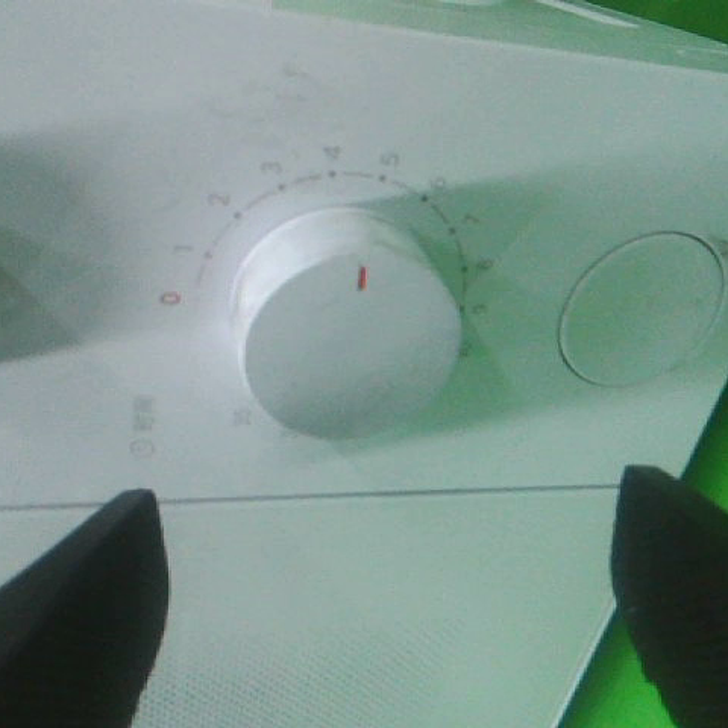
Q1. If the white timer knob and the round white button at pixel [642, 308] were both pushed leftward across the camera's view, which of the round white button at pixel [642, 308] or the white timer knob would be in the lead?
A1. the white timer knob

Q2. To keep clear of the round white button at pixel [642, 308], which way should the gripper head, left or right, from the camera's view?
A2. left

